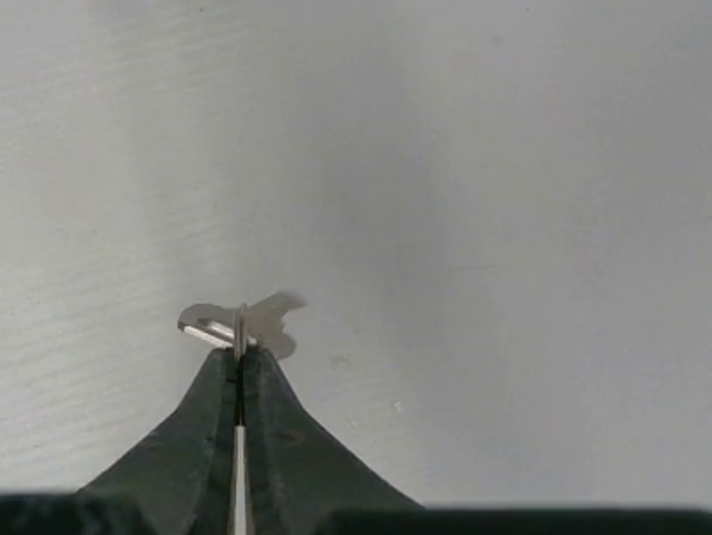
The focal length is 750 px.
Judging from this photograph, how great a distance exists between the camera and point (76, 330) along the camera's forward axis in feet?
0.827

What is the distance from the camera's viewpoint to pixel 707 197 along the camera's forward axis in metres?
0.270

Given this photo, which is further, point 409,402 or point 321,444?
point 409,402

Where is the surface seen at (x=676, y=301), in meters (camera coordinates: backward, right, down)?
(-0.272, 0.108, 0.012)

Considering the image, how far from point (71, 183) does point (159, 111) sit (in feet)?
0.131

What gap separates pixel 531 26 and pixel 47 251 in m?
0.183

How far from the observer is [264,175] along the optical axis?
25.5cm

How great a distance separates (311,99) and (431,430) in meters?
0.122

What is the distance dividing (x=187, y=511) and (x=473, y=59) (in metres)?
0.218

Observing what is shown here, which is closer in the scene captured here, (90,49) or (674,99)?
(90,49)

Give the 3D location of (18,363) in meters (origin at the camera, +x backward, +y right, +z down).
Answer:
(-0.251, -0.120, 0.034)

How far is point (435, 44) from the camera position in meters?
0.258

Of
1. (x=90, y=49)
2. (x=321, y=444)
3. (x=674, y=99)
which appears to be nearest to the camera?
(x=321, y=444)

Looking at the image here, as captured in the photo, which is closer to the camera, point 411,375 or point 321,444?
point 321,444

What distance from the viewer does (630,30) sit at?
10.41 inches

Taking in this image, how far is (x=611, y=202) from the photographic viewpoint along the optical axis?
0.877 ft

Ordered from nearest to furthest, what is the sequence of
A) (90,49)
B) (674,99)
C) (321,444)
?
1. (321,444)
2. (90,49)
3. (674,99)

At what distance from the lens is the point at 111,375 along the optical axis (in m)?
0.254

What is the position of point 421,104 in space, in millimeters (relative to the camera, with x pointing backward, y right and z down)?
(-259, 21, -55)

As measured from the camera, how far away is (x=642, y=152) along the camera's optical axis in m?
0.267

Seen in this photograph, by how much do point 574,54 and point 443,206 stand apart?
6.7 cm

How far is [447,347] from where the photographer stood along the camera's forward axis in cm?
26.5

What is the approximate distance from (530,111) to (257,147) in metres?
0.093
